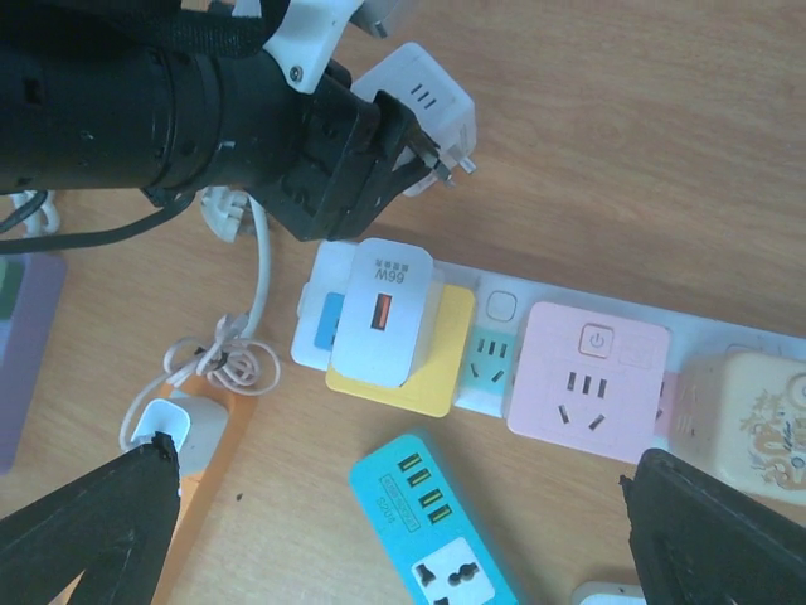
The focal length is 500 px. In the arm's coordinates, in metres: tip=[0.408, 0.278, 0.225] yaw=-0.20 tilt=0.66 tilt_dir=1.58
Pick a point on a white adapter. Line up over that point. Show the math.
White adapter: at (384, 333)
Going straight down, the gripper lands at: (458, 421)
Error right in the picture ≈ -0.018 m
Error up in the picture ≈ 0.036 m
Picture right, in the arm's axes = (cos(yaw), sin(yaw)) = (cos(-0.20), sin(-0.20)) = (0.980, -0.199)
Picture up, in the arm's axes = (-sin(yaw), cos(yaw)) = (0.199, 0.980)
Move = error right × picture right + error up × picture up = -0.018 × (0.980, -0.199) + 0.036 × (0.199, 0.980) = (-0.010, 0.039) m
Goal = tip + move = (0.408, 0.278) + (-0.010, 0.039) = (0.398, 0.317) m
Distance to move = √((-0.010)² + 0.039²) = 0.040 m
Lined up to begin with (within 0.02 m)? 0.040 ≥ 0.02, so no
